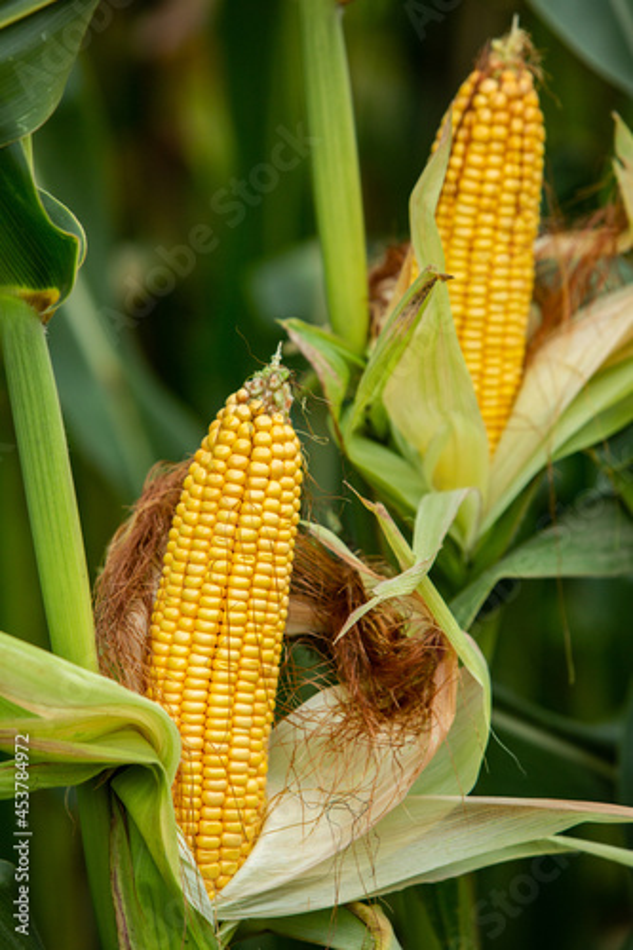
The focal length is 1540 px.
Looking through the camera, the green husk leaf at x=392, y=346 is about 58 centimetres away.
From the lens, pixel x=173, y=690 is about 53 centimetres away.
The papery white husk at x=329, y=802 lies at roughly 55 centimetres from the camera.
